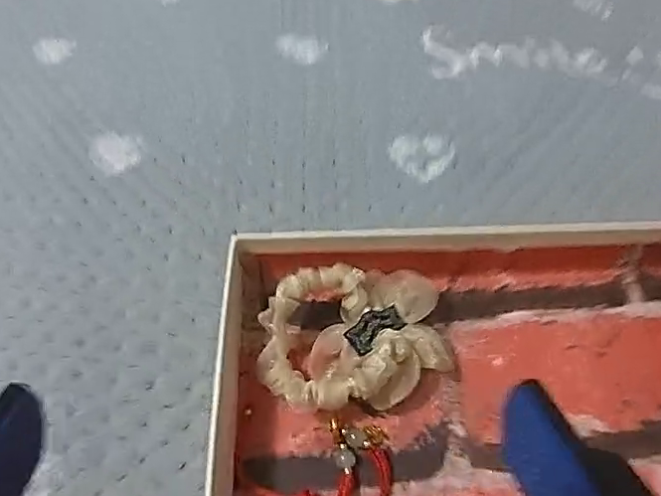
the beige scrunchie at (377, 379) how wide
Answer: 74 mm
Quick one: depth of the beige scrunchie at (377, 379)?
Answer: 243 mm
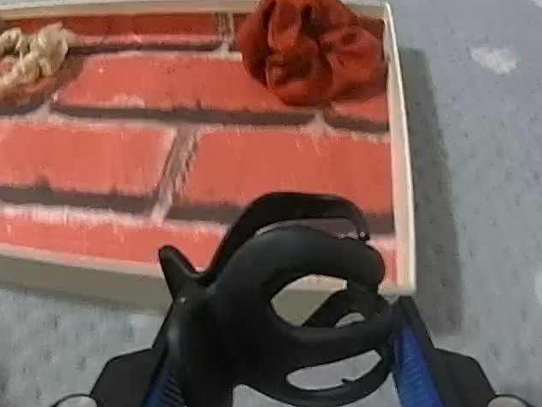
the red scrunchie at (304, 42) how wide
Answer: 95 mm
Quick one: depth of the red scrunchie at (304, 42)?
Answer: 315 mm
